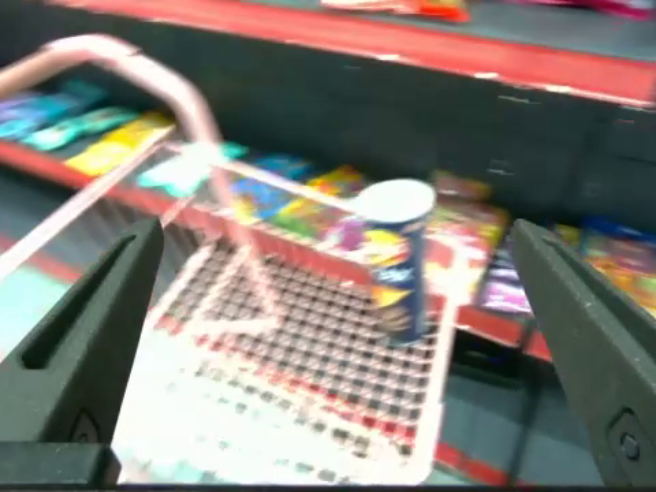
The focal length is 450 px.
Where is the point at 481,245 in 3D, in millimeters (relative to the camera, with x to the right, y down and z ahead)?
(273, -1, 811)

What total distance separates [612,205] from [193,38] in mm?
946

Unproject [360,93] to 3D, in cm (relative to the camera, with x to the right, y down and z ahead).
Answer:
(6.5, -31.4, 93.1)

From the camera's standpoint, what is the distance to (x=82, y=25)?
1134mm

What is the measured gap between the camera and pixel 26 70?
0.515m

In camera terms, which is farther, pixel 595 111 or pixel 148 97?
pixel 148 97

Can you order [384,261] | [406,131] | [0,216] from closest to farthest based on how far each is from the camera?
[384,261]
[406,131]
[0,216]

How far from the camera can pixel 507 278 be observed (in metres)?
0.776

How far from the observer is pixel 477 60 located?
508 millimetres

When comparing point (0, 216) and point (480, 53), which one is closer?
point (480, 53)

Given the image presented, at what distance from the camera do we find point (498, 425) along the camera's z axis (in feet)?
3.420

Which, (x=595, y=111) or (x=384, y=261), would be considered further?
(x=595, y=111)

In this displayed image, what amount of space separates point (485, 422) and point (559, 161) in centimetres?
60.3

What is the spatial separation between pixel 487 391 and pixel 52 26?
1496mm

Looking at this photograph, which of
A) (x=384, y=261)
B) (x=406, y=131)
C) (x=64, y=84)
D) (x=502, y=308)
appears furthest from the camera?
(x=64, y=84)

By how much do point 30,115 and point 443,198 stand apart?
112.7 centimetres

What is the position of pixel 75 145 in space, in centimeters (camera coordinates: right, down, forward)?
(-64.2, -25.6, 110.4)

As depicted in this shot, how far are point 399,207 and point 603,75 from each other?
0.243 meters

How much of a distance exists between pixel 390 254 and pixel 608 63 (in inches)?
11.31

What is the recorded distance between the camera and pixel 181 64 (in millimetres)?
1076

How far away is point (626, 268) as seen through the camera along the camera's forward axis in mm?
779

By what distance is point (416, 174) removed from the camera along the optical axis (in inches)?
38.92

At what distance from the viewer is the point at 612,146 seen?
2.615 ft
